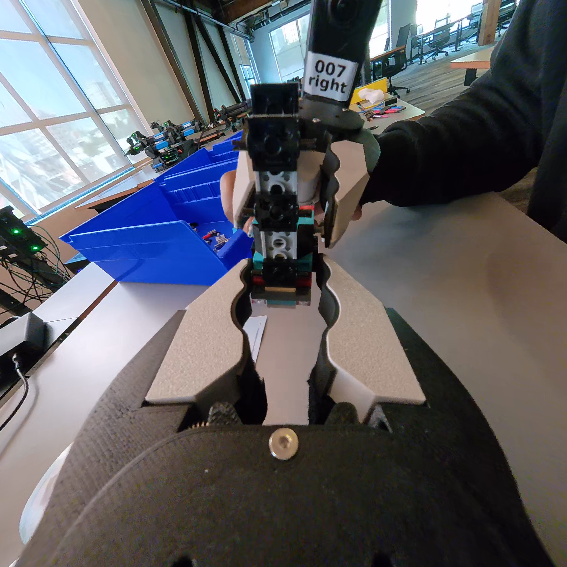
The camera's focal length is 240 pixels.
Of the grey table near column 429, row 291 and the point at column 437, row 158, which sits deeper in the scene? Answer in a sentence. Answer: Out of the grey table near column 429, row 291 and the point at column 437, row 158, the one further from the camera is the point at column 437, row 158.
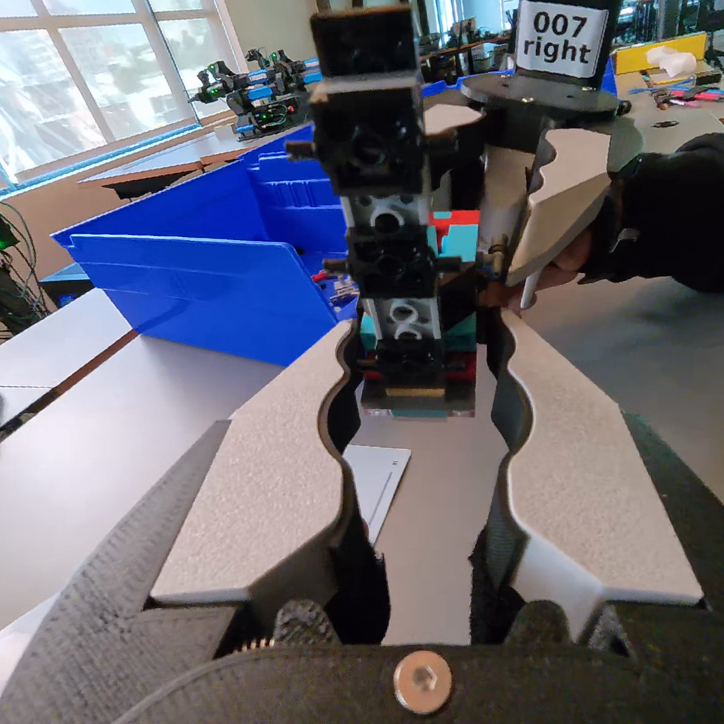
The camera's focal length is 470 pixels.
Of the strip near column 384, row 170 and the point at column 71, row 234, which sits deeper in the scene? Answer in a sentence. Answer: Out of the strip near column 384, row 170 and the point at column 71, row 234, the one further from the camera is the point at column 71, row 234.
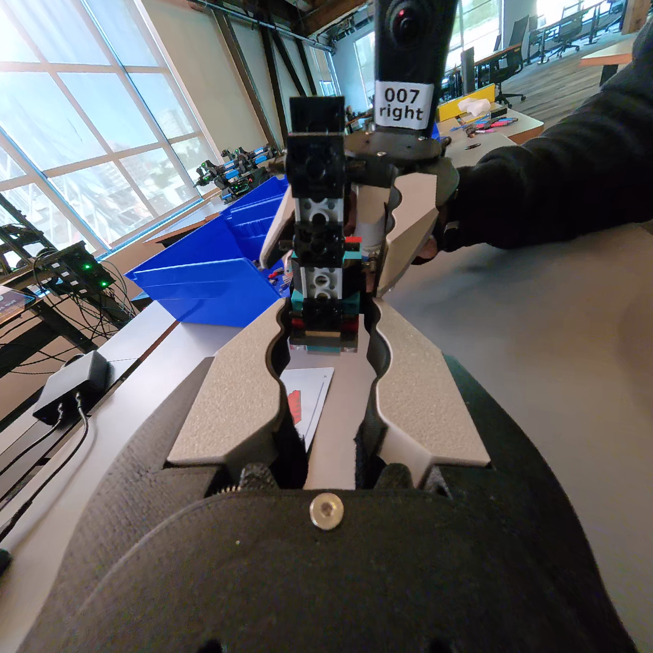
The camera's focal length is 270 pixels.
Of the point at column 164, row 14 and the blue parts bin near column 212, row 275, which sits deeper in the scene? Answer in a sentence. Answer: Out of the point at column 164, row 14 and the blue parts bin near column 212, row 275, the one further from the camera is the point at column 164, row 14.
